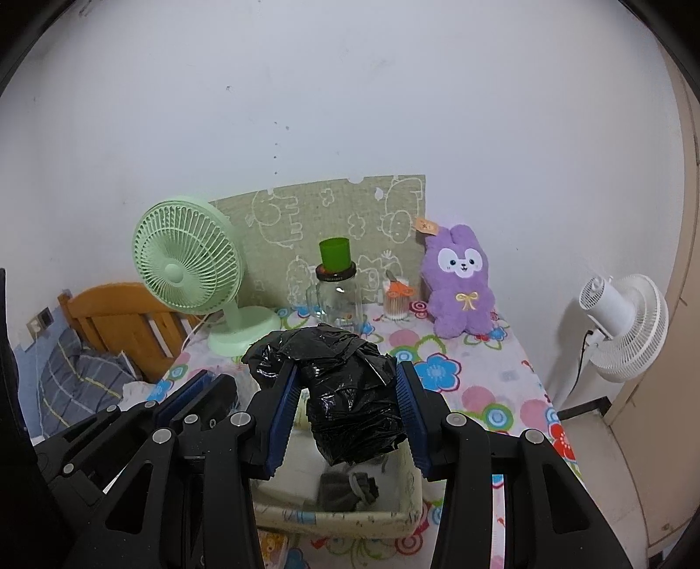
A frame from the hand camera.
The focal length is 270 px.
Query: Camera-to-black plastic bag at (350, 394) range? Round it. Use a full sentence.
Result: Looking through the camera, the black plastic bag at (350, 394) is about 10 cm away.
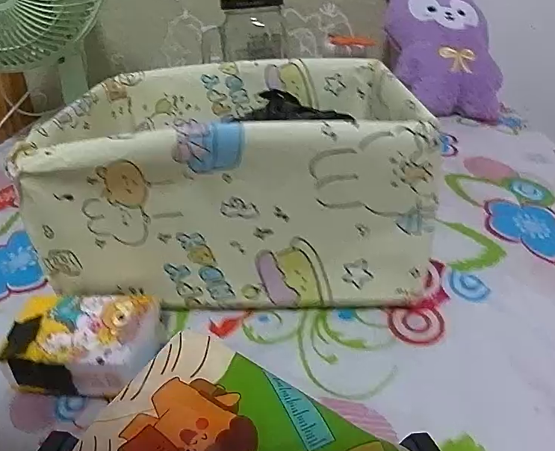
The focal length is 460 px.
Query: Camera-to-purple plush at (446, 44) range? Round it. Use a full sentence.
Result: Looking through the camera, the purple plush at (446, 44) is about 49 cm away.
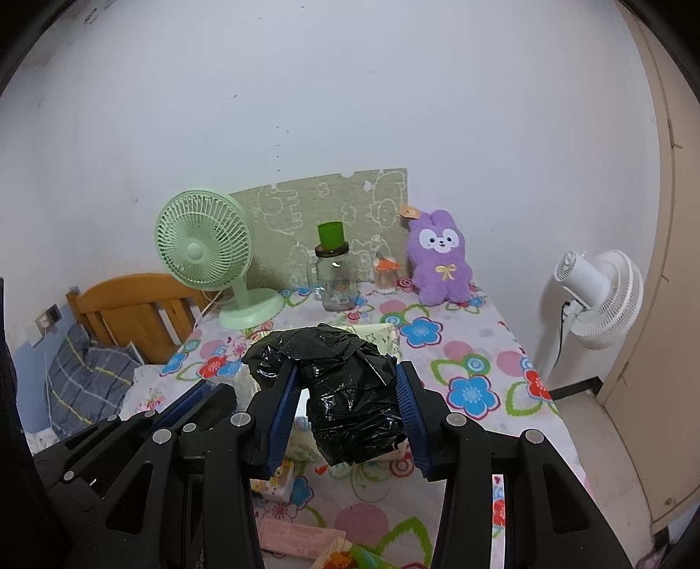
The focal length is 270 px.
Query: Camera-to-spot at (355, 521) range? Round it. Use a full sentence.
Result: Looking through the camera, the spot at (355, 521) is about 21 cm away.
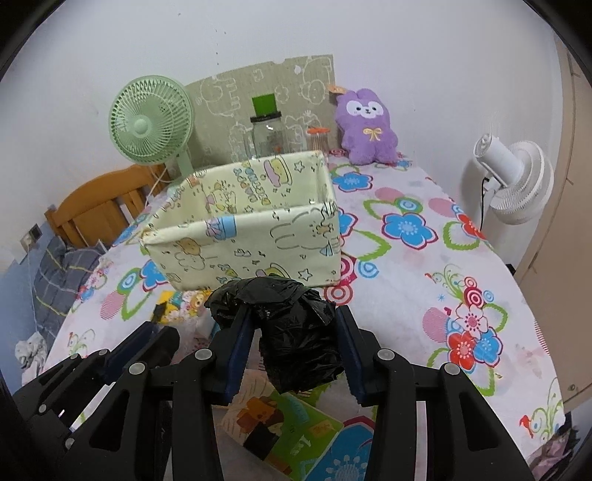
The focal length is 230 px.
Query: Camera-to-spot at (258, 390) range? Round it. Use a full sentence.
Result: Looking through the camera, the spot at (258, 390) is about 14 cm away.
